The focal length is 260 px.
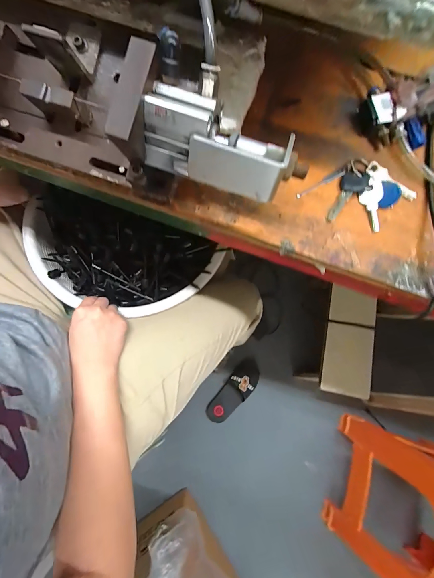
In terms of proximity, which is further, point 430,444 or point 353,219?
point 430,444

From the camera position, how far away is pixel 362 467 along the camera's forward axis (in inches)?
31.50

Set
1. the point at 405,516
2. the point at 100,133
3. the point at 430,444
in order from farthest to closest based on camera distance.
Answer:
the point at 405,516
the point at 430,444
the point at 100,133

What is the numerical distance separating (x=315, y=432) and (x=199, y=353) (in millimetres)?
778

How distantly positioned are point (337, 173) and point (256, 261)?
0.67 metres

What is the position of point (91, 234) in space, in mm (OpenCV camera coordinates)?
(-212, -92, 445)

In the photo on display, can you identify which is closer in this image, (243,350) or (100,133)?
(100,133)

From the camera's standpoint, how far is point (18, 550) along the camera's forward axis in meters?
0.16

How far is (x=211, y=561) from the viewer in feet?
2.25

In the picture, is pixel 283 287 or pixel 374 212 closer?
pixel 374 212

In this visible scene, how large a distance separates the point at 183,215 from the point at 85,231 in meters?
0.24

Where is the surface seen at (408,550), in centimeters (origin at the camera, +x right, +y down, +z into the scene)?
(60.3, 82.2, 82.7)

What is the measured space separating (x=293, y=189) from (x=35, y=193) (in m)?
0.44

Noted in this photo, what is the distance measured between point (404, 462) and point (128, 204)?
858mm

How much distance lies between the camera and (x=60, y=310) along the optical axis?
1.409ft

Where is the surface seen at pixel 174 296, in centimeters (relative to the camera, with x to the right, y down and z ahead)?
(-7.2, 1.2, 44.6)

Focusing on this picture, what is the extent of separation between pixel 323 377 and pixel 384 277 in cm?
59.8

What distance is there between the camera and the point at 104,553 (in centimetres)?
21.8

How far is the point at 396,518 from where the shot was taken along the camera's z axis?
1.01m

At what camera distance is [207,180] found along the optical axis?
228 mm

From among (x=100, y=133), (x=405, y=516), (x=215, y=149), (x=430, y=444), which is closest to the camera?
(x=215, y=149)

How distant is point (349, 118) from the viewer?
0.31 metres

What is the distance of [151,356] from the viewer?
368 millimetres
